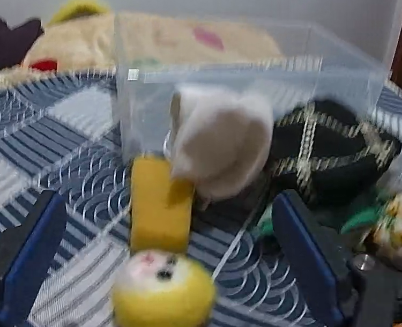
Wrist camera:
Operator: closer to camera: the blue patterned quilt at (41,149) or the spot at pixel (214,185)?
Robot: the spot at pixel (214,185)
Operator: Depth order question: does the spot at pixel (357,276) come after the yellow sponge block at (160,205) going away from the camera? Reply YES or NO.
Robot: NO
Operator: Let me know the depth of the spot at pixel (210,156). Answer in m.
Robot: 0.186 meters
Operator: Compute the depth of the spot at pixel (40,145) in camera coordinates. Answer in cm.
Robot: 25.9 centimeters
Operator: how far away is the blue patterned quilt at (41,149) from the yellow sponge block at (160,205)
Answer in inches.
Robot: 5.3 inches
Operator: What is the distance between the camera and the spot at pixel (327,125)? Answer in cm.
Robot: 21.4 centimeters
